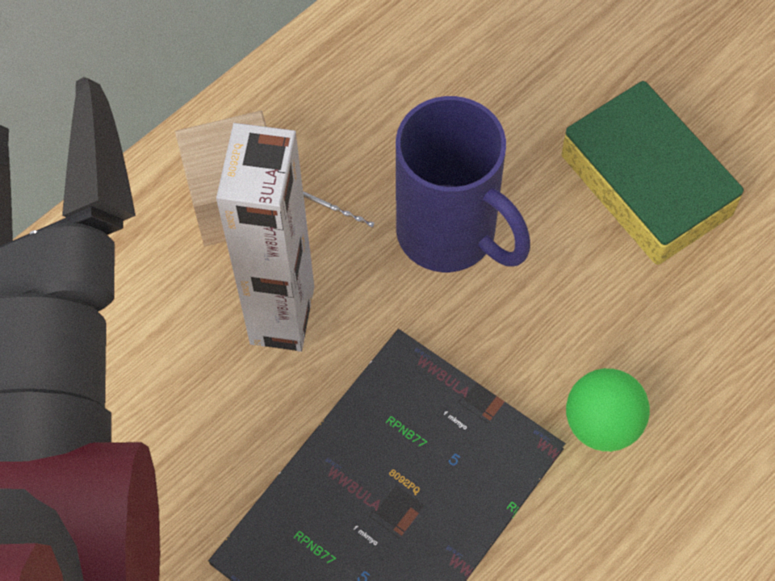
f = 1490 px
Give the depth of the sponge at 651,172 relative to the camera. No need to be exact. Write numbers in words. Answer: One hundred one centimetres.
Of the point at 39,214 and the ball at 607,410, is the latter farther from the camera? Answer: No.
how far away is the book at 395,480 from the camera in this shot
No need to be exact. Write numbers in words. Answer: Ninety-four centimetres.
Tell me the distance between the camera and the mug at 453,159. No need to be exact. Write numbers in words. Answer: One hundred one centimetres.
